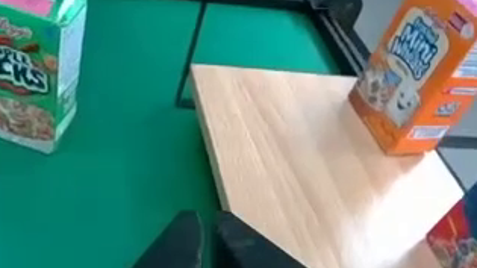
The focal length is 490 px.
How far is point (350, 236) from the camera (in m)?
0.322
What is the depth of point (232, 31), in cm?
55.5
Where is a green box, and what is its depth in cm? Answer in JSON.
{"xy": [21, 12], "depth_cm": 29.1}
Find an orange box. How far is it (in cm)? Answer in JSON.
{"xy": [455, 34], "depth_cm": 32.2}
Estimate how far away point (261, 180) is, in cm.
34.3
